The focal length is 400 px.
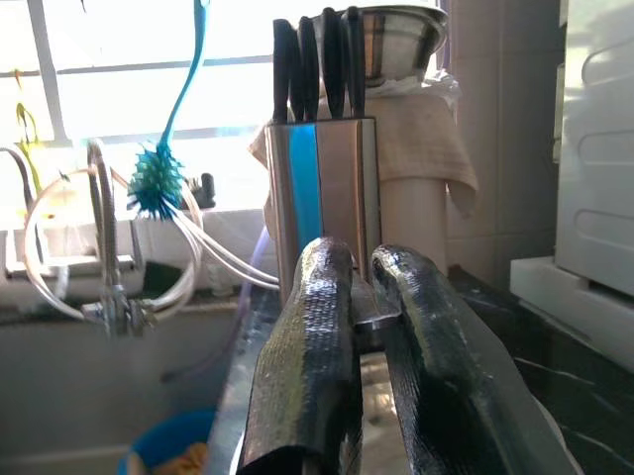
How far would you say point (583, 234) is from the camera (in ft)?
1.42

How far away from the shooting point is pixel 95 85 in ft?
1.97

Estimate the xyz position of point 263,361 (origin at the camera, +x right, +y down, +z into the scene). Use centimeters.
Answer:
(-0.8, 2.1, 6.1)

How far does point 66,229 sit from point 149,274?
0.461ft

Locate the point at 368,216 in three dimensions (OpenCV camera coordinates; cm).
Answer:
(5.0, -1.2, 37.0)

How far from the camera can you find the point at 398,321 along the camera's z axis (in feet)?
0.23

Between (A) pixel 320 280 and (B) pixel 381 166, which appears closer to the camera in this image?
(A) pixel 320 280

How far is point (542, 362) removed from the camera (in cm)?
35.4

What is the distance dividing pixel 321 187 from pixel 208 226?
309mm

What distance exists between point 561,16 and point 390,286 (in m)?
0.54

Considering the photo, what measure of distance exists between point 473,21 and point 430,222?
0.33 m

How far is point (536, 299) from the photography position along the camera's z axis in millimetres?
511

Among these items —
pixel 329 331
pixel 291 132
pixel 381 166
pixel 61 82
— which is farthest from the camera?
pixel 61 82

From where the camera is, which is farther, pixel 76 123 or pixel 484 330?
pixel 76 123

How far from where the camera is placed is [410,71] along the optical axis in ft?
1.54

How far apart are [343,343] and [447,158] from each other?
17.47 inches

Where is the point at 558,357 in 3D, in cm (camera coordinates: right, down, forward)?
(22.9, 12.2, 35.9)

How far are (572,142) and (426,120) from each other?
0.17 m

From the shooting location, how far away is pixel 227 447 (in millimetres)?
280

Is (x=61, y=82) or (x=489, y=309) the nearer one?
(x=489, y=309)

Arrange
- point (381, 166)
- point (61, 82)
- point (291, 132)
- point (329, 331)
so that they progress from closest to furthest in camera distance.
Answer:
point (329, 331) < point (291, 132) < point (381, 166) < point (61, 82)

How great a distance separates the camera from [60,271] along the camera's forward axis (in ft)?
1.75

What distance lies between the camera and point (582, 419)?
0.28 m
